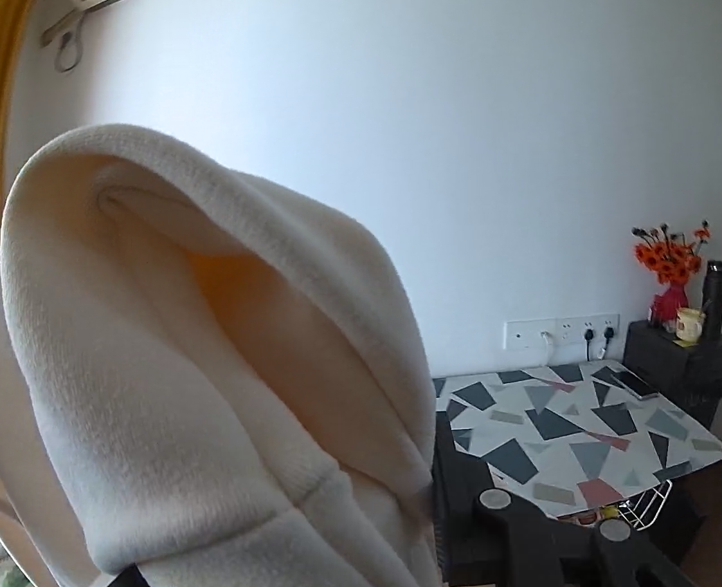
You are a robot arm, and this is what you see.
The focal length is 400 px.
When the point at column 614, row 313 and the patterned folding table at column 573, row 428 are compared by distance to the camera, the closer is the patterned folding table at column 573, row 428.
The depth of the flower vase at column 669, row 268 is 914 millimetres.
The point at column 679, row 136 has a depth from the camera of 920 millimetres.
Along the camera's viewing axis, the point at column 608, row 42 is 863 millimetres out.
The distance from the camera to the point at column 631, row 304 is 1074 millimetres.
